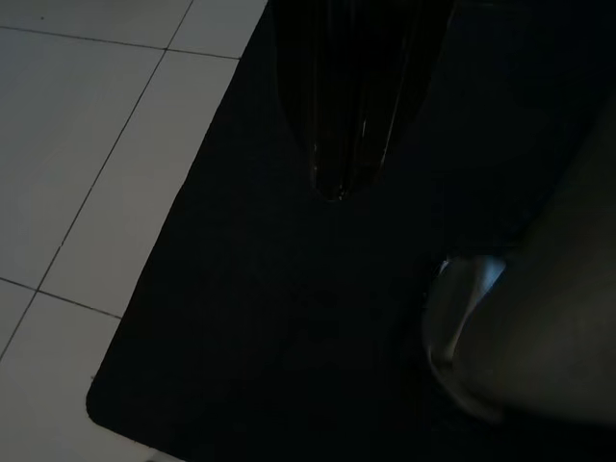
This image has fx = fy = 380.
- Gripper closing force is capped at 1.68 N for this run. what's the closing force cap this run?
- The closing force is capped at 1.68 N.
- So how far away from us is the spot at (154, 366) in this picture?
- 24.3 inches
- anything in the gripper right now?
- Nothing that I can see
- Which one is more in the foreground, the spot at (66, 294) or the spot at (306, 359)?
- The spot at (306, 359)
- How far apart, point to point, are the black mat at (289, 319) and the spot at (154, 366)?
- 9.2 inches
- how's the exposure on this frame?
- Very dark, underexposed
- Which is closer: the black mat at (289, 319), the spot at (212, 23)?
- The black mat at (289, 319)
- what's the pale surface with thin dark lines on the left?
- It looks like a white tiled floor.
